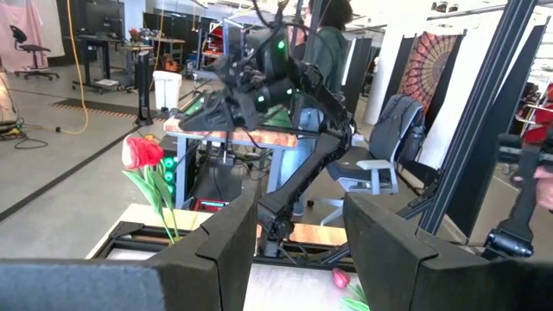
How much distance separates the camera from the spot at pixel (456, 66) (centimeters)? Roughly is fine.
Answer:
Estimated at 275 centimeters.
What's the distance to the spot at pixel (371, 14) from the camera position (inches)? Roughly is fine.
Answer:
It's roughly 182 inches from the lens.
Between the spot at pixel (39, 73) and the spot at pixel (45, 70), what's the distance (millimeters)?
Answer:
193 millimeters
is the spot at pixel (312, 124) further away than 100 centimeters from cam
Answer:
yes
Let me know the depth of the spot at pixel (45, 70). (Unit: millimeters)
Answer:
It's 5097 millimeters away.
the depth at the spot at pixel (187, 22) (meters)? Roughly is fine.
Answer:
4.82 meters.
